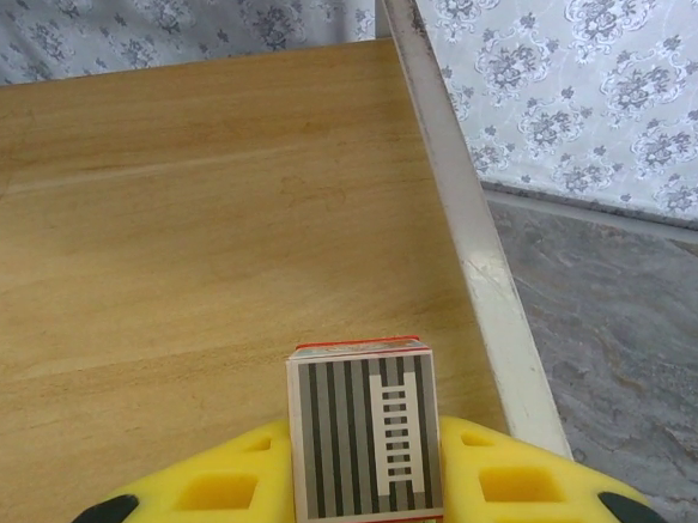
Operator: What's the camera depth reading for the point at 624,150?
Robot: 18.8 inches
Operator: What's the camera depth reading for the green toy truck at 362,445?
Robot: 2.9 inches
Operator: What's the camera depth reading for the white frame rail at 456,206?
Robot: 5.0 inches
Operator: What's the camera depth reading for the point at 461,452?
Robot: 2.9 inches
Operator: What's the camera depth reading for the point at 301,508?
Robot: 2.8 inches
